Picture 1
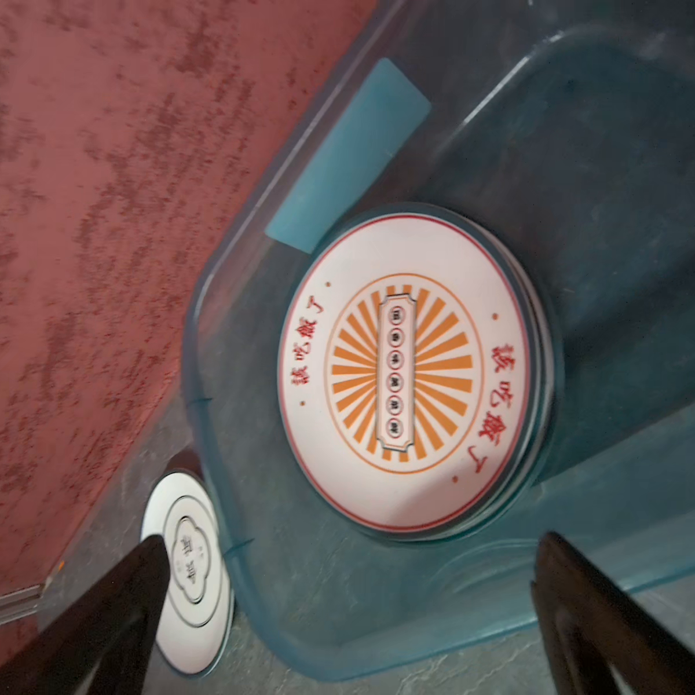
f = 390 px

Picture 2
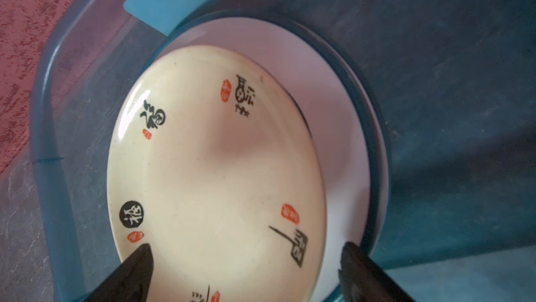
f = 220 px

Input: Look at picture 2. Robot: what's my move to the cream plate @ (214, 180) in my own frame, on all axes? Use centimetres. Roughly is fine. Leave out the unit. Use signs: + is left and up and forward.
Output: 2, 0, 4
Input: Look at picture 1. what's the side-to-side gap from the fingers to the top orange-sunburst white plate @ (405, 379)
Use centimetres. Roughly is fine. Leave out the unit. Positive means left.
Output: -4
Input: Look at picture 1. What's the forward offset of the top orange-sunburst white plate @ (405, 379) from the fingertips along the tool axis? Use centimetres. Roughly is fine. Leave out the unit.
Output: 14
